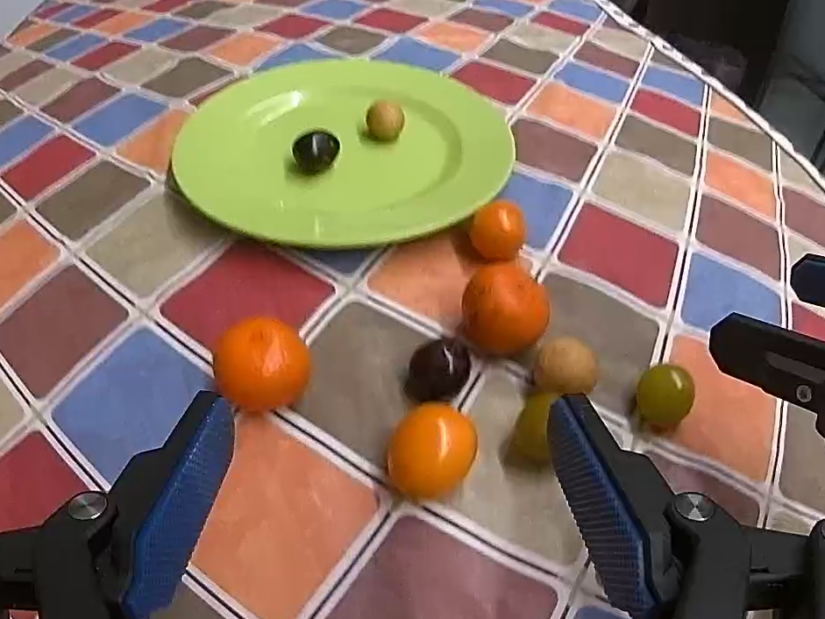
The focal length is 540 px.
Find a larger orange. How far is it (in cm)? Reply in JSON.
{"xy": [506, 308], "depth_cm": 22.4}
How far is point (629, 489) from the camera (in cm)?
7.9
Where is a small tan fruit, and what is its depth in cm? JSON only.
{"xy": [385, 120], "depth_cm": 34.5}
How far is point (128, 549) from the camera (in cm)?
6.6
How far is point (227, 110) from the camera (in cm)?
36.3
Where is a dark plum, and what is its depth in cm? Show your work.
Location: (439, 370)
Opposite edges: (406, 370), (471, 370)
Apparent span = 471 - 406 = 65 px
True span ~ 2.7 cm
Depth = focal length * true span / apparent span = 540 * 2.7 / 65 = 22.4 cm
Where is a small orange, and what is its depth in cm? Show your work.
Location: (497, 230)
Opposite edges: (469, 245), (524, 221)
Apparent span = sqrt((524 - 469)**2 + (245 - 221)**2) = 60 px
True span ~ 3.2 cm
Depth = focal length * true span / apparent span = 540 * 3.2 / 60 = 28.8 cm
